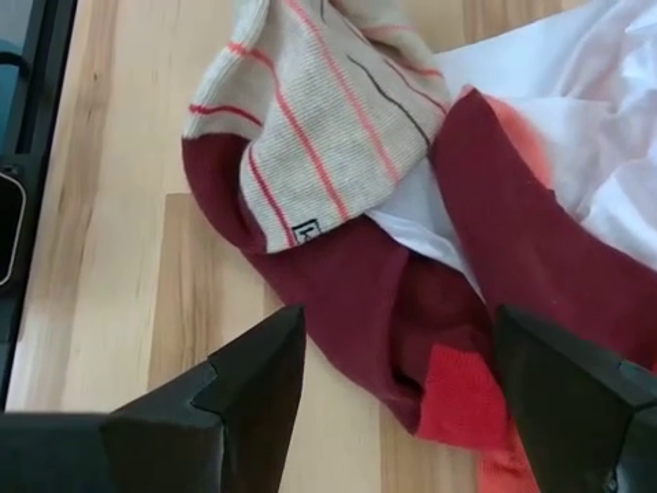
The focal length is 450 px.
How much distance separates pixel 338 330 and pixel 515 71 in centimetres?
13.4

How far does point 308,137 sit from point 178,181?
0.259 feet

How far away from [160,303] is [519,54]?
185 mm

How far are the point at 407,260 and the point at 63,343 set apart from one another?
0.14m

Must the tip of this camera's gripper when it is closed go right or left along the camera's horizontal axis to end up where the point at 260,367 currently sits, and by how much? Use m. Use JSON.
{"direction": "left", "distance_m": 0.029}

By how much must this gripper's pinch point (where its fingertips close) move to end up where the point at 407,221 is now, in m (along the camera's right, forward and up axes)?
(0.010, 0.043, 0.028)

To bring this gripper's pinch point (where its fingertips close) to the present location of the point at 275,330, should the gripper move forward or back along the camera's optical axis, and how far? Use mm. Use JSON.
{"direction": "back", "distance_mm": 19}

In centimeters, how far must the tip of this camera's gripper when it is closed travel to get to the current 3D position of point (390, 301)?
3.9

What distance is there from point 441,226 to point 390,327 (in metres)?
0.04

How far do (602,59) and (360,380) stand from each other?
15.1 cm

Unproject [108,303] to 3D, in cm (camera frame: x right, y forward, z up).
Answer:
(-8.7, 18.2, -2.3)

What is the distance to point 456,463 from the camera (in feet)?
0.50

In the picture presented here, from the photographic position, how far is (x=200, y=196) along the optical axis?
0.15 m

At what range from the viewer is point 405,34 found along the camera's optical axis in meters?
0.17

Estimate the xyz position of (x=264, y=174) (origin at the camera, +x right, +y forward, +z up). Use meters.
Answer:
(-0.020, 0.144, 0.023)

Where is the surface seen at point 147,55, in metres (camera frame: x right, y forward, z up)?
(-0.084, 0.212, 0.089)

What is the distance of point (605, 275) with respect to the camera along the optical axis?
0.462 ft

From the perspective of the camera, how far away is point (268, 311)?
17.5cm

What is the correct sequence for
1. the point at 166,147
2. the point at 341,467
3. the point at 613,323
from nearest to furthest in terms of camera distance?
the point at 613,323
the point at 341,467
the point at 166,147

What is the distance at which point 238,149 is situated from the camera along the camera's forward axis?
0.489 feet

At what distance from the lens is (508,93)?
0.18 metres

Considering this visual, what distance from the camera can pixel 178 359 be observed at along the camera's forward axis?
0.17m

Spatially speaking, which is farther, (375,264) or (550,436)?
(375,264)

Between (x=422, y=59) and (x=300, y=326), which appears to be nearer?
(x=300, y=326)

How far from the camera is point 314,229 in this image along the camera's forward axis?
0.491 feet

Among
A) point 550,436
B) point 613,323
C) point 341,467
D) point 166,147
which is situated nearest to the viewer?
point 550,436

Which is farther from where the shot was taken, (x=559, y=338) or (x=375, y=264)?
(x=375, y=264)
